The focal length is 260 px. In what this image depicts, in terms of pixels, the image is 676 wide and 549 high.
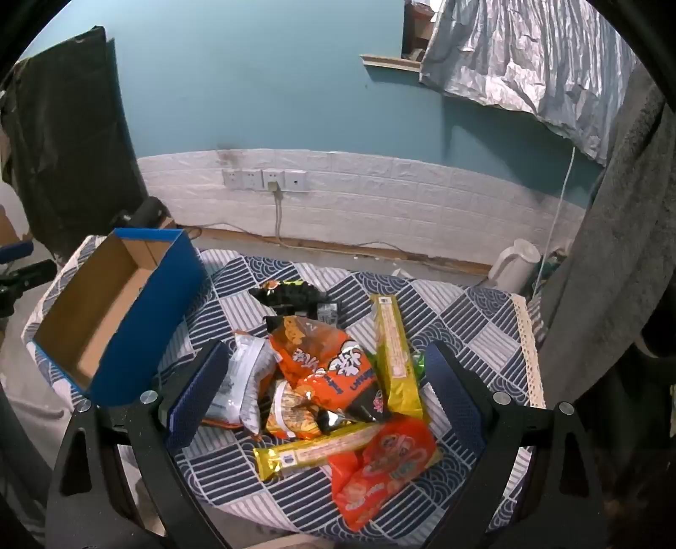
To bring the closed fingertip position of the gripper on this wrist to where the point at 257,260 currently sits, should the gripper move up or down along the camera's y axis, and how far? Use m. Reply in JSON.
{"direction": "up", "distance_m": 0.061}

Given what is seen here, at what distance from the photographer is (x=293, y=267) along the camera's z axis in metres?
0.46

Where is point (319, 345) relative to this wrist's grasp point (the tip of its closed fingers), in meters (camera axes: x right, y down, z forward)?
(-0.009, 0.037, 0.130)

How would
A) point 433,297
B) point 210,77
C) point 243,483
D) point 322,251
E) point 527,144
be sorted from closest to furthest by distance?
point 243,483 → point 433,297 → point 527,144 → point 210,77 → point 322,251

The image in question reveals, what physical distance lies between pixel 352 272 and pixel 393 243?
58.2 centimetres

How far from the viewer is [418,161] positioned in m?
0.73

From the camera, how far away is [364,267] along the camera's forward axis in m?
1.00

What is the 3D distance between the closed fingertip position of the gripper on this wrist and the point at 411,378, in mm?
174

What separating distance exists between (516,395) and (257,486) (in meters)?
0.38

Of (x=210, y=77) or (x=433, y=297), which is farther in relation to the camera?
(x=210, y=77)

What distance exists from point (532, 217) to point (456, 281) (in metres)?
0.41

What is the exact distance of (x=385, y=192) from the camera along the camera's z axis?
0.84 metres

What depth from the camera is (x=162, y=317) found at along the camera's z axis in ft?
1.11

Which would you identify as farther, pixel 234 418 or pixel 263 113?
pixel 263 113

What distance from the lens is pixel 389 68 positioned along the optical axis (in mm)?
542

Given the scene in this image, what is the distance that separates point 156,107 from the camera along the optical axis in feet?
2.31

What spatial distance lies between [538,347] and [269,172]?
930mm

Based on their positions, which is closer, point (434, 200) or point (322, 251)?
point (434, 200)

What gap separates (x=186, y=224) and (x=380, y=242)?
912 mm

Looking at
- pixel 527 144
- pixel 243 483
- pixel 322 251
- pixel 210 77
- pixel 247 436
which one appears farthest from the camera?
pixel 322 251

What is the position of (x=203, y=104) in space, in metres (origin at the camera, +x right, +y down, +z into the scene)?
(-0.436, -0.594, 0.701)

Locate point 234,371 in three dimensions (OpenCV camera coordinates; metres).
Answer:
(-0.113, 0.120, 0.289)

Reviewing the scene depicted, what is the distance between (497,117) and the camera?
549 mm

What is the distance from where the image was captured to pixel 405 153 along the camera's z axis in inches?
28.60

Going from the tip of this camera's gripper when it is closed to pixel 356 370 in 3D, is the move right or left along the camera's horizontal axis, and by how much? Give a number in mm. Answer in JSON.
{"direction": "right", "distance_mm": 28}

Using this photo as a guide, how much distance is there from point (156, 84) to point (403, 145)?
37.25 inches

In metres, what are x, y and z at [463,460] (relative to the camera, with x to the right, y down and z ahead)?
(0.182, 0.250, 0.246)
